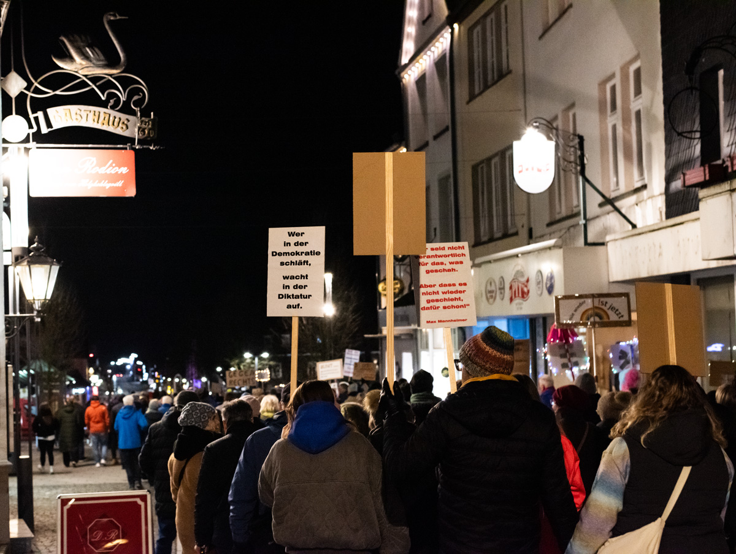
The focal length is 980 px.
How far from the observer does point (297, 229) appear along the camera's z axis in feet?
26.4

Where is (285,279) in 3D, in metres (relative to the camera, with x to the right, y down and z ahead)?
(-0.68, 0.02, 8.09)

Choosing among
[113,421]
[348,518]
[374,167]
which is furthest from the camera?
[113,421]

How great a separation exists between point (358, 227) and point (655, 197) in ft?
32.8

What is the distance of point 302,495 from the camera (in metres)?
4.87

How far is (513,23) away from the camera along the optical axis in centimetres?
2288

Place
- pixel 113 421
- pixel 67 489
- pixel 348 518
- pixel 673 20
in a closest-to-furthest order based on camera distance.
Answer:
pixel 348 518
pixel 673 20
pixel 67 489
pixel 113 421

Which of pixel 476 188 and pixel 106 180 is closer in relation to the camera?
pixel 106 180

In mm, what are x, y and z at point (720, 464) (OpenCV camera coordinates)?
(1672, 888, 4637)

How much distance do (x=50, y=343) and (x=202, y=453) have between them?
46717 mm

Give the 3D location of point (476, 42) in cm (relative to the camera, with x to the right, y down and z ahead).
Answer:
(285, -615, 2559)

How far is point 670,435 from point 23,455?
11.3m

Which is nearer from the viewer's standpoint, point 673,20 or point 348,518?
point 348,518

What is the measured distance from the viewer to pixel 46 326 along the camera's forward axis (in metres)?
52.0

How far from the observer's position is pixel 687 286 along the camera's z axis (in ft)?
26.9

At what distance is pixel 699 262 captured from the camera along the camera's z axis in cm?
1368

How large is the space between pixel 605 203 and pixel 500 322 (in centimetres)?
765

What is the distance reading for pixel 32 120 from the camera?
528 inches

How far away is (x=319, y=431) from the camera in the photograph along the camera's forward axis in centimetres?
494

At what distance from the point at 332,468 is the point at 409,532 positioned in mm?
764

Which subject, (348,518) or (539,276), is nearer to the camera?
(348,518)

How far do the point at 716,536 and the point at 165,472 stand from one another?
5892 mm

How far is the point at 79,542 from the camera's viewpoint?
6629 mm
